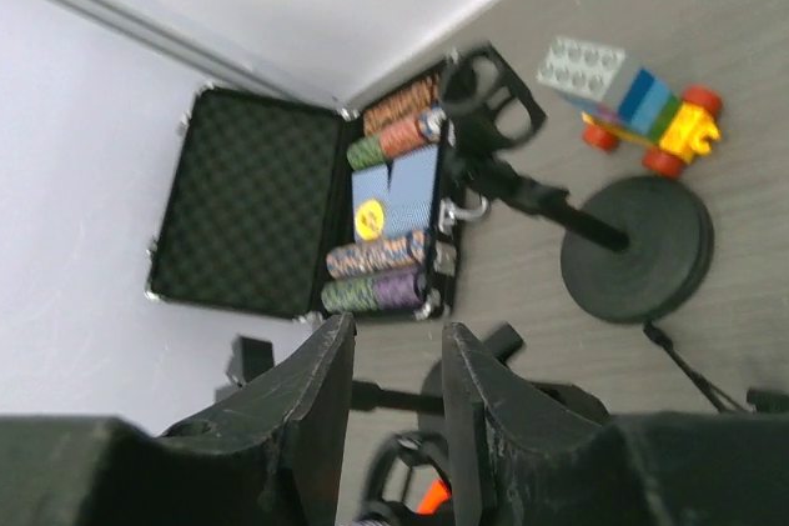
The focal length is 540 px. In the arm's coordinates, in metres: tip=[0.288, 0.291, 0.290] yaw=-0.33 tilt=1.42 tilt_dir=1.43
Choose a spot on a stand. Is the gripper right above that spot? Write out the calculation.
Stand: at (638, 239)
Where the gripper would land: (781, 432)
Error right in the image ≈ -0.047 m
Error up in the image ≈ 0.137 m
Image right, in the arm's axes = (cos(yaw), sin(yaw)) = (cos(-0.33), sin(-0.33)) = (0.946, -0.324)
Image up, in the arm's axes = (-sin(yaw), cos(yaw)) = (0.324, 0.946)
Move = error right × image right + error up × image up = -0.047 × (0.946, -0.324) + 0.137 × (0.324, 0.946) = (0.000, 0.145) m
New position = tip + move = (0.288, 0.291) + (0.000, 0.145) = (0.288, 0.436) m
Length of the move = √(0.000² + 0.145²) = 0.145 m
Lined up (within 0.02 m)? 0.145 ≥ 0.02, so no
